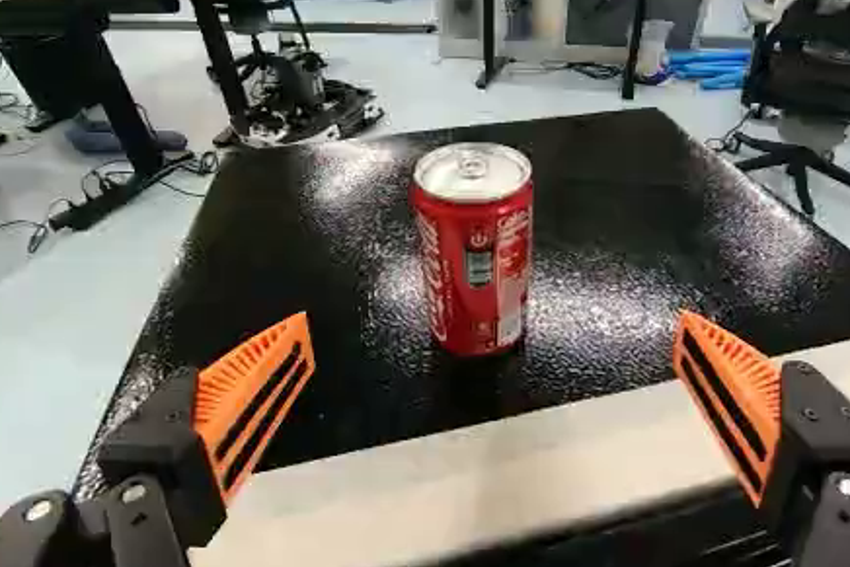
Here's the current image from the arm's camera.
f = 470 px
Q1. Give me the longest visible dimension of the red soda can. (in cm)
A1. approximately 11.3cm

Q2. Does the red soda can fit in 2cm of space side to side? Yes or no?
A2. no

